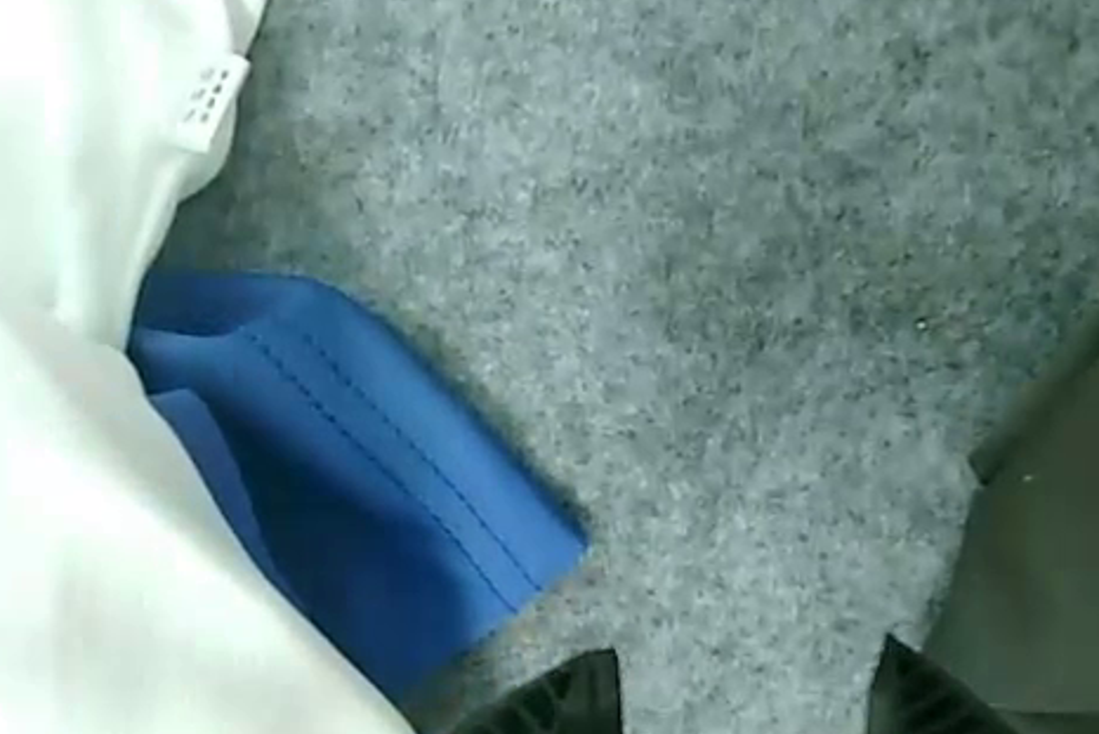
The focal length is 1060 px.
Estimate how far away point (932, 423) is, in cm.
17.3
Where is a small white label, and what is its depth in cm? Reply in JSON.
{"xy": [218, 83], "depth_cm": 15.3}
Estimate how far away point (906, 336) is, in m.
0.17
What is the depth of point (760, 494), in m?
0.18
